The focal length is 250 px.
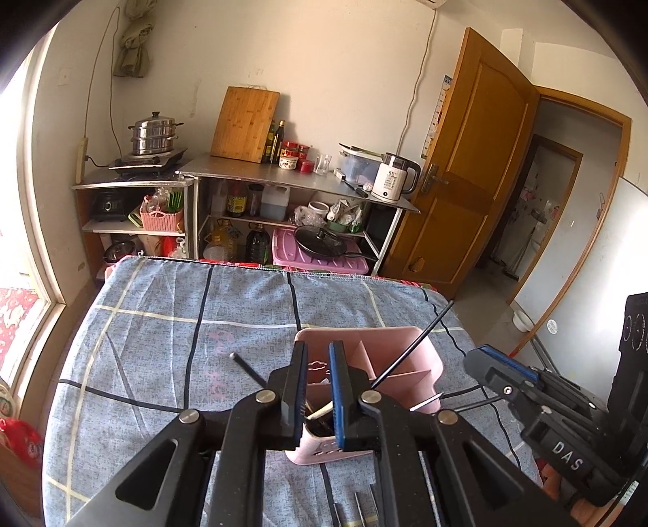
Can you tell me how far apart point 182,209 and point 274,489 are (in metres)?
1.172

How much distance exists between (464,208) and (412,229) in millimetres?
408

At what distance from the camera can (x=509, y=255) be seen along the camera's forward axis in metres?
2.931

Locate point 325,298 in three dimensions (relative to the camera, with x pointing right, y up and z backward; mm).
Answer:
(9, -29, -479)

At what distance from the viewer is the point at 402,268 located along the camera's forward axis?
1598 mm

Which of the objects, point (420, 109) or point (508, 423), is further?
point (420, 109)

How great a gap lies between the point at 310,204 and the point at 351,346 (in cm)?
134.4

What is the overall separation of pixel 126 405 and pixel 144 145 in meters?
1.199

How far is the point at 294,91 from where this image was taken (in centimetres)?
111.1

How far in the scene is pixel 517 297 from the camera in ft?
7.254

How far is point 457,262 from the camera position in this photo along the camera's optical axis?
1669 millimetres

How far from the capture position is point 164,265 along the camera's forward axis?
43.2cm

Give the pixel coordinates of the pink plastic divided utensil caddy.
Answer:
[412, 360]

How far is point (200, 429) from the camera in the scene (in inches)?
2.34

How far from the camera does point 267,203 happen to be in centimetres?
138.8

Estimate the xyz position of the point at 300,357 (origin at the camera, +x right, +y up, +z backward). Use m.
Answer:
(-0.009, -0.032, -0.104)

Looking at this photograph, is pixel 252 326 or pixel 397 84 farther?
pixel 397 84

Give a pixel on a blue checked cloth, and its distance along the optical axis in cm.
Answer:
(170, 345), 31.0 cm

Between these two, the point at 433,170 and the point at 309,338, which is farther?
the point at 433,170
